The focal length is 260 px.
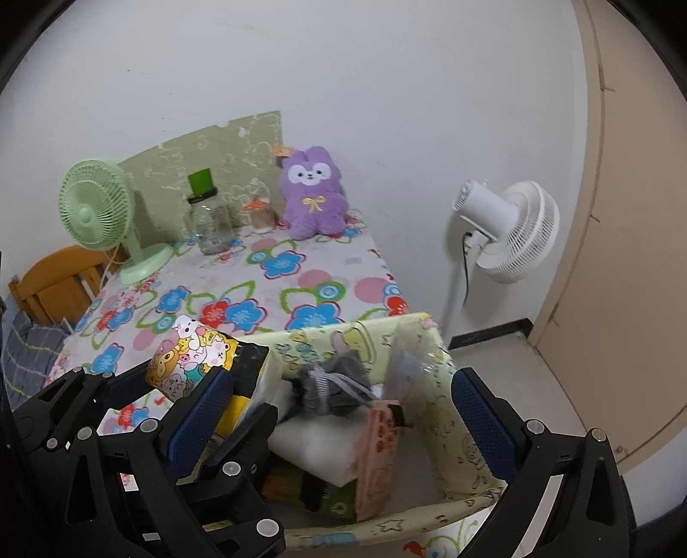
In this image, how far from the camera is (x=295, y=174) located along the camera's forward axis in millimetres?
527

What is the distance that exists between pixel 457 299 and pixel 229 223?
0.81m

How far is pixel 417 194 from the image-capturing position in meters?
0.68

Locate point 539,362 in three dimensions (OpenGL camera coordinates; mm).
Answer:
(985, -340, -1016)

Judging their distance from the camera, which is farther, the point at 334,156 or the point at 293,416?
the point at 334,156

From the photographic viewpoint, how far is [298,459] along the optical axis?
0.16m

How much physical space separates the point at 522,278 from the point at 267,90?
748mm

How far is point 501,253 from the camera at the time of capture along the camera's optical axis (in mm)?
557

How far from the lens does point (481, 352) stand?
1.13 metres

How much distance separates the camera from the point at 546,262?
2.843ft

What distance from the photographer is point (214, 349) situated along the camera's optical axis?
0.12 metres

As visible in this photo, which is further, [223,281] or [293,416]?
[223,281]

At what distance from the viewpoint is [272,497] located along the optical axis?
0.15 meters

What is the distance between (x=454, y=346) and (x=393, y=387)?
1072 millimetres

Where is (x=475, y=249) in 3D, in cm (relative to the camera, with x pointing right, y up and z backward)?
(34.8, 11.6, -61.7)

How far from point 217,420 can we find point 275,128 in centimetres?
63.2

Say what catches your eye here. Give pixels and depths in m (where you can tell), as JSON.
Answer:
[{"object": "pink packet", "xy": [379, 451], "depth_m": 0.155}, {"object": "bin", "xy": [450, 407]}, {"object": "pack", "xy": [191, 358], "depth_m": 0.123}, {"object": "white block", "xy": [318, 441], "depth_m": 0.164}, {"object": "plush", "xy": [313, 192], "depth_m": 0.519}]

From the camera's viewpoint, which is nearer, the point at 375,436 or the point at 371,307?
the point at 375,436
